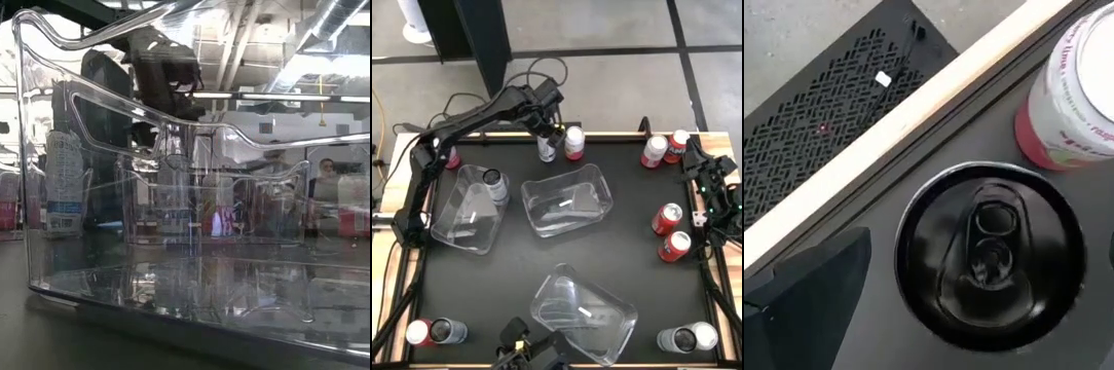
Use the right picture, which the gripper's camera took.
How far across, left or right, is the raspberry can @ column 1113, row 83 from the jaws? Right by 5.0 cm.
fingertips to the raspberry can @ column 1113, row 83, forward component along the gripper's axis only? 4.1 cm.
